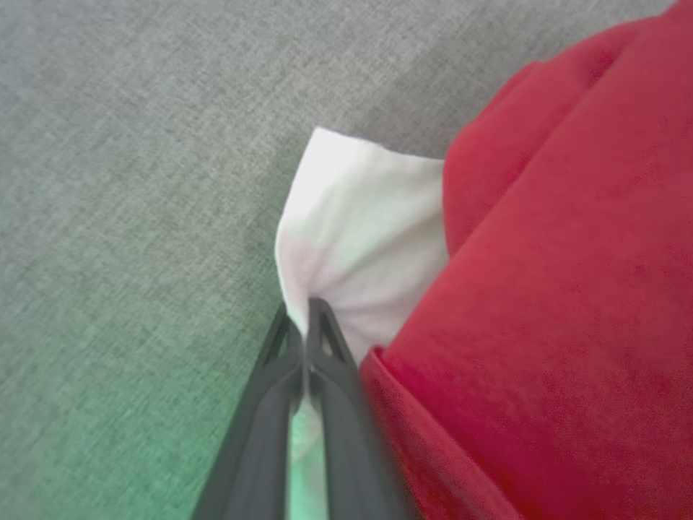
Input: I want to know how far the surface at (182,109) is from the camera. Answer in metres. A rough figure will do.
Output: 0.10m.
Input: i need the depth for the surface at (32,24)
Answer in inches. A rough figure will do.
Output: 4in.
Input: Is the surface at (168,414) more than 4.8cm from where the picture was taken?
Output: Yes.
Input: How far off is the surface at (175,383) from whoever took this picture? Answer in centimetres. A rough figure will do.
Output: 10cm.
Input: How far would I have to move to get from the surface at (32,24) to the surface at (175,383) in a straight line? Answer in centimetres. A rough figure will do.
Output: 12cm.
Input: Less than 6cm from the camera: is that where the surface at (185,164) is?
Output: No.
